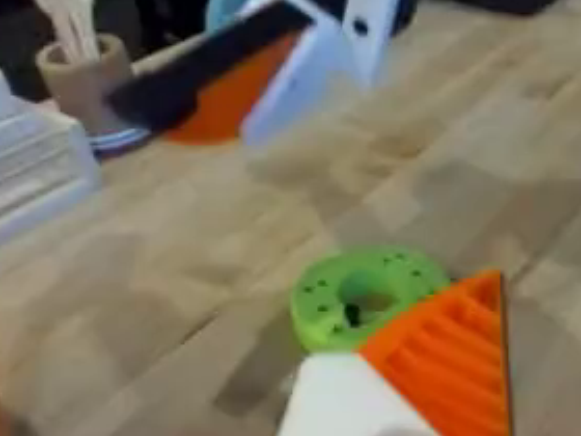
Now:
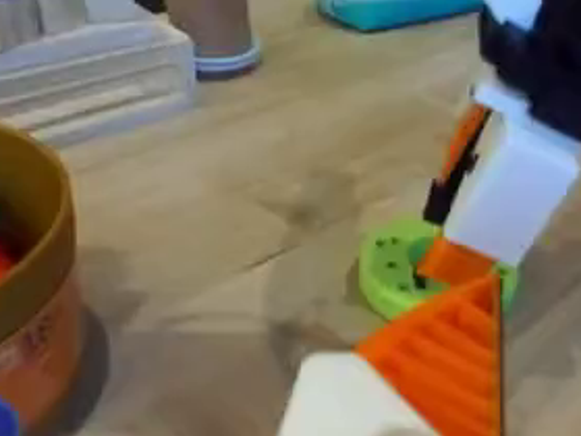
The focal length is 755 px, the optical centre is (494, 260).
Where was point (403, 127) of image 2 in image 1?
[317, 163]
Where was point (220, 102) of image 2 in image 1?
[126, 178]
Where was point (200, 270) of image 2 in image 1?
[131, 355]
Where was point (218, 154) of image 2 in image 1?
[133, 231]
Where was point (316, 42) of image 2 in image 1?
hidden
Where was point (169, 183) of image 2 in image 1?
[86, 272]
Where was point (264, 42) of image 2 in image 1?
hidden
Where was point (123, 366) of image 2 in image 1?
out of view
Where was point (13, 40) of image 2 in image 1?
out of view
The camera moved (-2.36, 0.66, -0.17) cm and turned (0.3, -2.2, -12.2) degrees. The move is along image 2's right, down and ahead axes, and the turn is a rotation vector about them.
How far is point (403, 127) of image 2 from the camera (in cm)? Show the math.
Match in image 1: (317, 163)
Lens distortion: small
Corrected for the turn = (317, 163) rotated by (-0.3, 2.2, 12.2) degrees = (371, 136)
Disparity in x = 371 − 403 = -32 px
Pixels from centre = 371 − 494 = -123 px
Depth = (focal length × move right − pixels from centre × move ahead) / disparity = (755 × (-2.36) − (-123) × (-0.17)) / (-32) = (-1781.8 − 20.91) / (-32) = -1802.71 / (-32) = 56.3 cm
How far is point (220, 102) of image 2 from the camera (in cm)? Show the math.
Match in image 1: (126, 178)
Lens distortion: small
Corrected for the turn = (126, 178) rotated by (-0.3, 2.2, 12.2) degrees = (186, 112)
Disparity in x = 186 − 220 = -34 px
Pixels from centre = 186 − 494 = -308 px
Depth = (focal length × move right − pixels from centre × move ahead) / disparity = (755 × (-2.36) − (-308) × (-0.17)) / (-34) = (-1781.8 − 52.36) / (-34) = -1834.16 / (-34) = 53.9 cm
